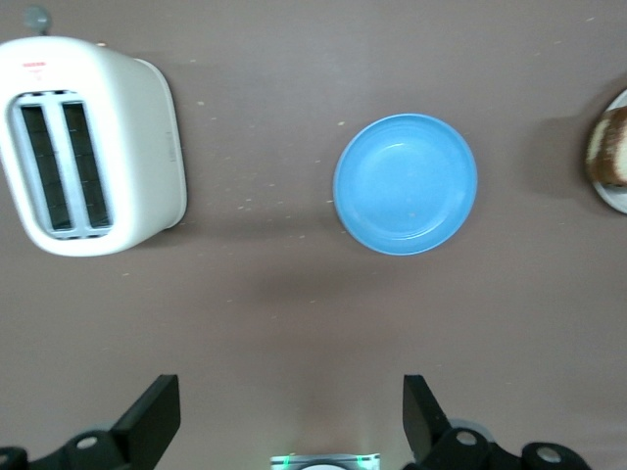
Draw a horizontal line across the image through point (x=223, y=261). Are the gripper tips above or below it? below
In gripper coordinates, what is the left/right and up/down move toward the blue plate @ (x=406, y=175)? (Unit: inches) right by 5.4 inches / up by 4.7 inches
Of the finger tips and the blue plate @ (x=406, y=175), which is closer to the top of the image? the blue plate @ (x=406, y=175)
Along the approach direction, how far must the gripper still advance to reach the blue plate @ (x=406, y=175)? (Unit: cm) approximately 39.2 centimeters
